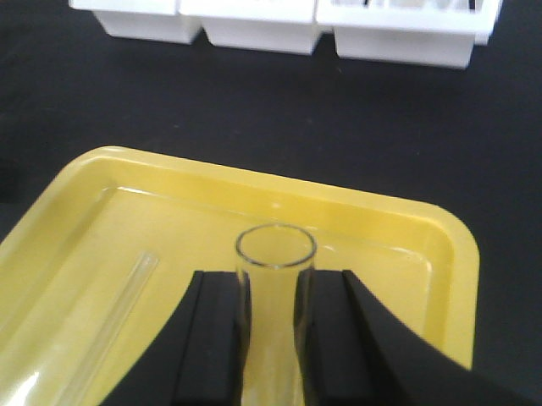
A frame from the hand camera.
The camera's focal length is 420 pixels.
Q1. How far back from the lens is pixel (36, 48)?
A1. Approximately 0.596 m

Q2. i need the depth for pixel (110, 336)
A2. Approximately 0.299 m

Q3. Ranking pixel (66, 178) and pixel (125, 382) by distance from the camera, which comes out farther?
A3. Pixel (66, 178)

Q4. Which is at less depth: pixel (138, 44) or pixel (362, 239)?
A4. Pixel (362, 239)

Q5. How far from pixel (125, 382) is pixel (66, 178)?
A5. Approximately 0.337 m

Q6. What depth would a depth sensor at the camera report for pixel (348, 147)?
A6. Approximately 0.374 m

